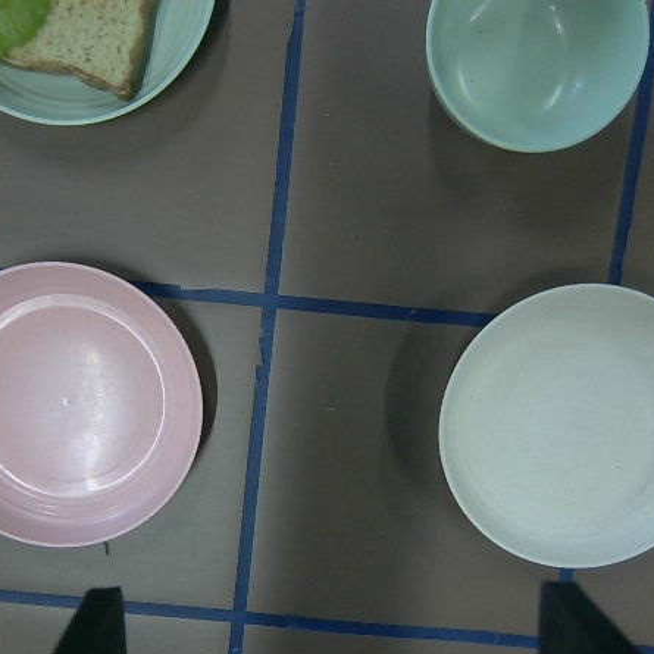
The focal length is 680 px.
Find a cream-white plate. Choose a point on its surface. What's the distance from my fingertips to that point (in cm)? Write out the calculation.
Where the fingertips would meet: at (327, 599), depth ≈ 16.0 cm
Cream-white plate: at (585, 404), depth ≈ 49.1 cm
Forward = object depth - fingertip depth = 49.1 - 16.0 = 33.1 cm
Right of the fingertips ≈ 21.2 cm
Down from the fingertips ≈ -2.2 cm
Straight-line distance = √(forward² + right² + down²) = √(33.1² + 21.2² + (-2.2)²) = 39.4 cm
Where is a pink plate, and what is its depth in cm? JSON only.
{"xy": [56, 396], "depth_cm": 49.8}
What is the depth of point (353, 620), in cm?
51.9
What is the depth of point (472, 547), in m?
0.51
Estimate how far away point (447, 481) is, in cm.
47.3
